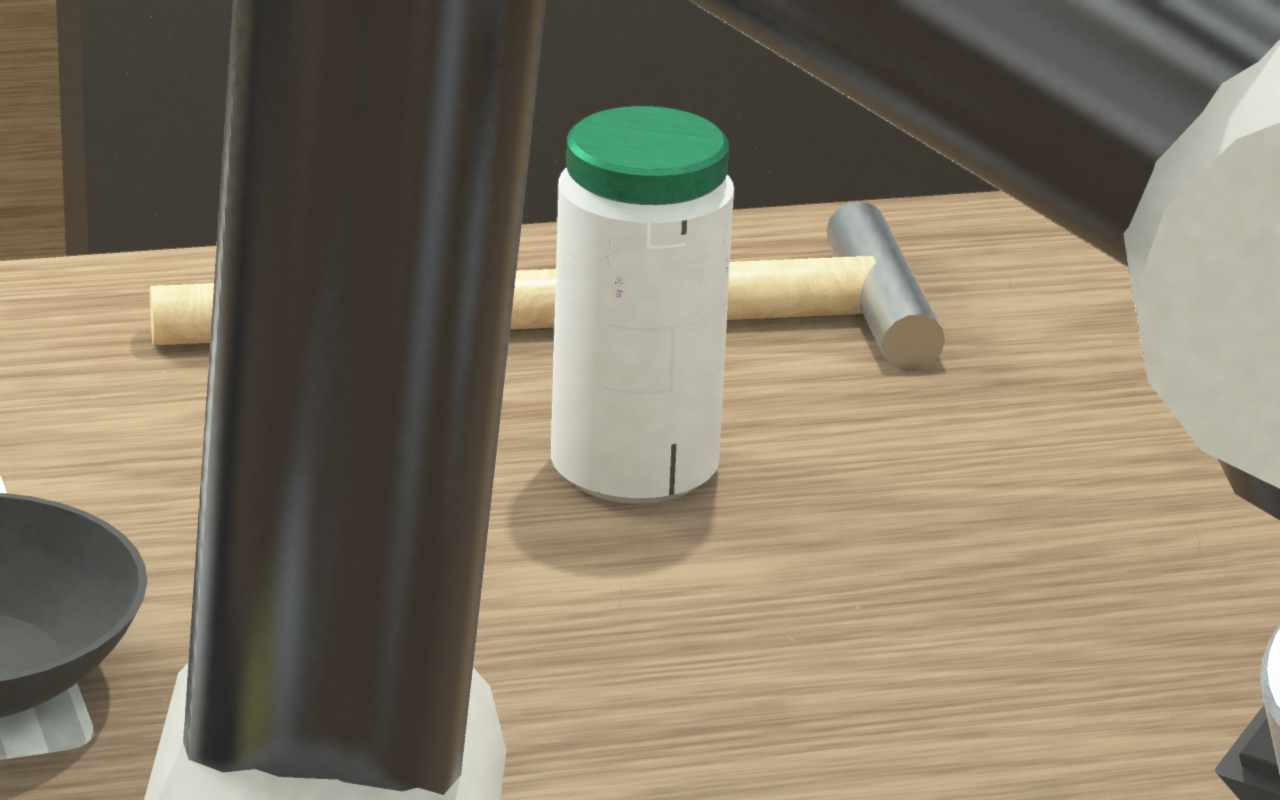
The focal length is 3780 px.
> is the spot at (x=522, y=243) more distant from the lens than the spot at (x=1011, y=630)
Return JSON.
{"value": true}
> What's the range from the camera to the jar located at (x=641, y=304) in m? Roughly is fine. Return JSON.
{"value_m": 1.4}
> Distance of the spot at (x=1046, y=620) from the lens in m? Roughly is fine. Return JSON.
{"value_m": 1.4}
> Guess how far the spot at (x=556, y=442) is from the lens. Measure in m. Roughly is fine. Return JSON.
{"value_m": 1.5}
